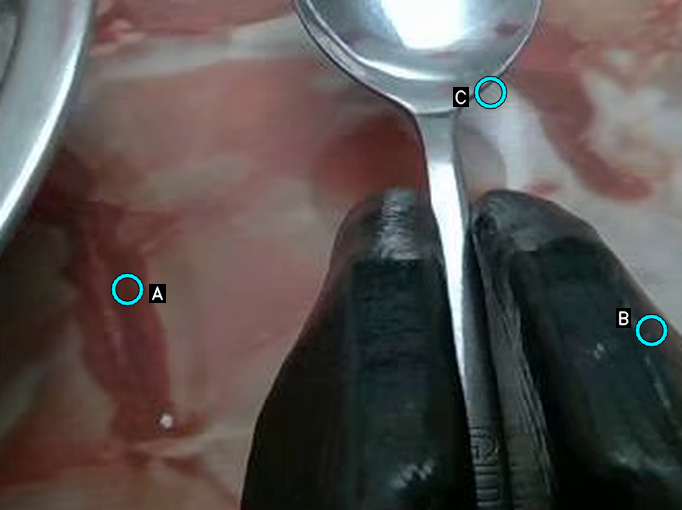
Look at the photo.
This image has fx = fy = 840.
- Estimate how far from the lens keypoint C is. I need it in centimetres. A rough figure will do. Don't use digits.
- Thirteen centimetres
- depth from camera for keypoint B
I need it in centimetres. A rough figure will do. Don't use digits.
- Seven centimetres
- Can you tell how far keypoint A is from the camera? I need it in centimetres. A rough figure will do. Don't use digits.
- Twelve centimetres
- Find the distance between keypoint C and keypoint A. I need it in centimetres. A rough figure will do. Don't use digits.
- Six centimetres
